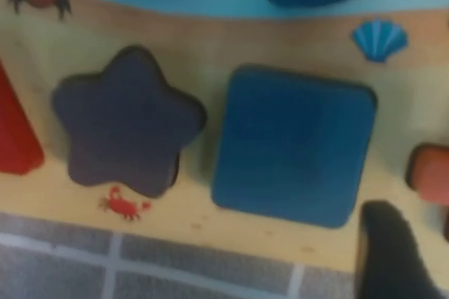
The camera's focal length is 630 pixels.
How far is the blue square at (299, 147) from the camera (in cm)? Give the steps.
Actual span ≈ 3.3 cm
Edge pixels: (221, 134), (365, 159)
Span in pixels = √((365 − 221)² + (159 − 134)²) = 146 px
Distance = focal length × actual span / span in pixels = 630 × 3.3 / 146 = 14.2 cm
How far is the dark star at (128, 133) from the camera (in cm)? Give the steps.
Actual span ≈ 3.3 cm
Edge pixels: (72, 78), (175, 178)
Span in pixels = √((175 − 72)² + (178 − 78)²) = 144 px
Distance = focal length × actual span / span in pixels = 630 × 3.3 / 144 = 14.4 cm
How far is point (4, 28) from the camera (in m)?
0.146
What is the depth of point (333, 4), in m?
0.139
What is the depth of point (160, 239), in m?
0.165
